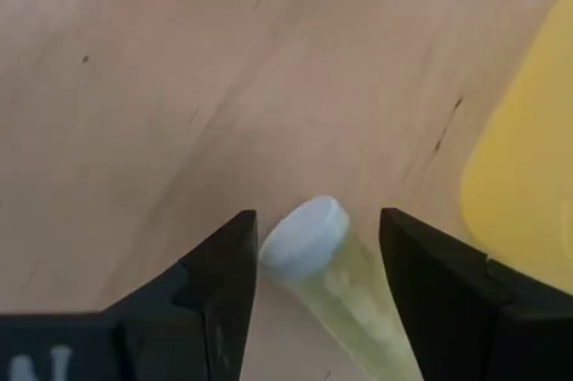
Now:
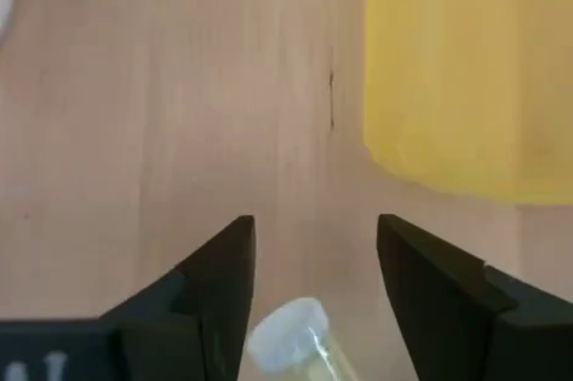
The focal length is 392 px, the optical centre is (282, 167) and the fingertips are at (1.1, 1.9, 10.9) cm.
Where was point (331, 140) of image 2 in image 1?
[425, 171]
